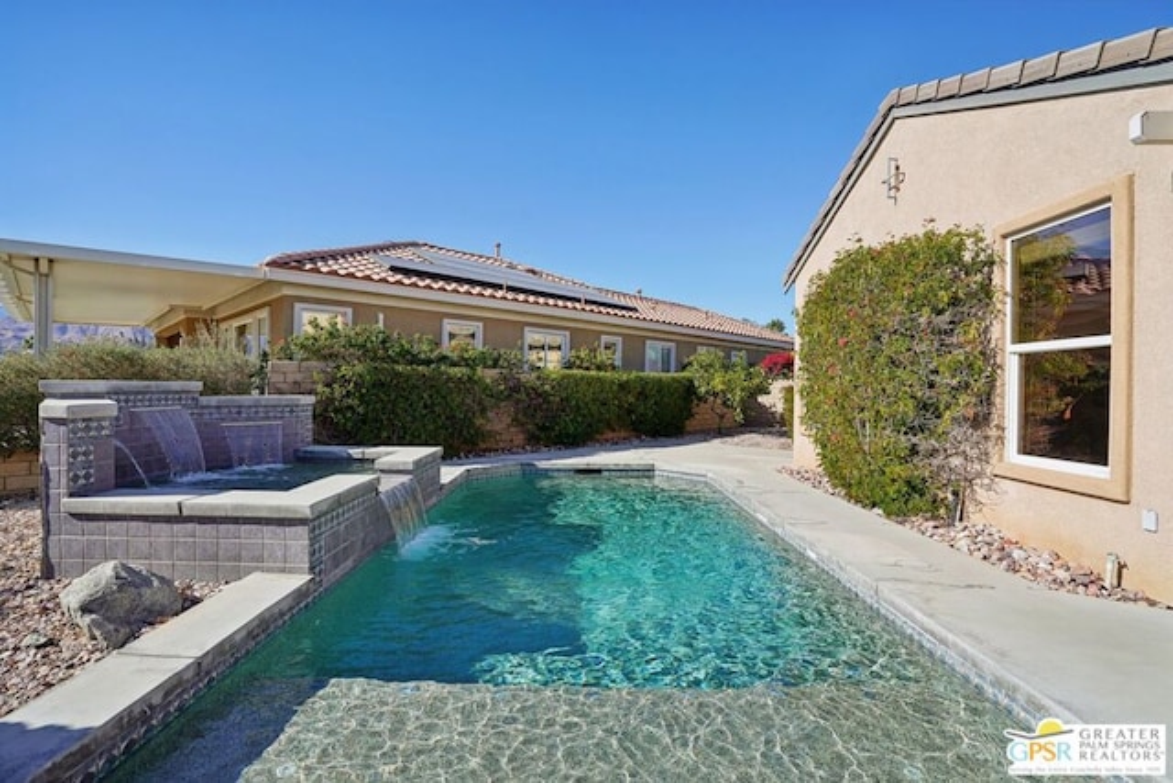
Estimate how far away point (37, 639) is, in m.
3.982
